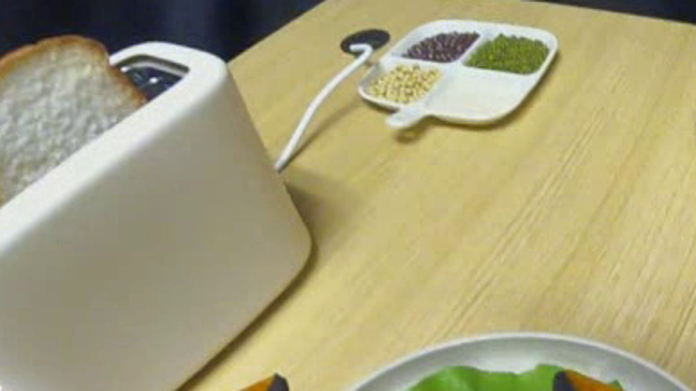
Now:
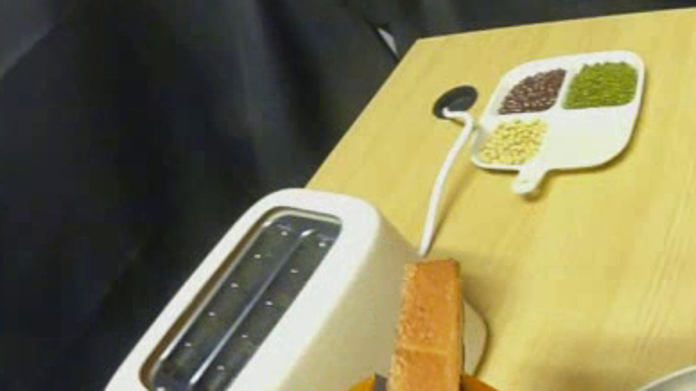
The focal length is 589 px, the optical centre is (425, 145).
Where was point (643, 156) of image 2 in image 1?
[527, 127]
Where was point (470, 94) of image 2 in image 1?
[382, 36]
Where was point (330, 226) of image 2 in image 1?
[176, 76]
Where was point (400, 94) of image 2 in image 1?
[316, 24]
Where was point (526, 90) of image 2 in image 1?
[435, 43]
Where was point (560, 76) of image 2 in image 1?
[473, 38]
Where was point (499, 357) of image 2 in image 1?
[314, 284]
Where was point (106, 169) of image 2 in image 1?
[11, 34]
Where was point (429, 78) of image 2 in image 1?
[349, 16]
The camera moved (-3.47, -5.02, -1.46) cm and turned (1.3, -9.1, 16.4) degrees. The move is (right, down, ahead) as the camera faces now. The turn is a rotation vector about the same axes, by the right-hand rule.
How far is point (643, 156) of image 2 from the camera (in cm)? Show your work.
Same point in image 1: (527, 127)
Lens distortion: too large to triangulate
Depth ≈ 46.0 cm
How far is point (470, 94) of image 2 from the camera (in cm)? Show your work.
Same point in image 1: (382, 36)
Lens distortion: too large to triangulate
Depth ≈ 65.4 cm
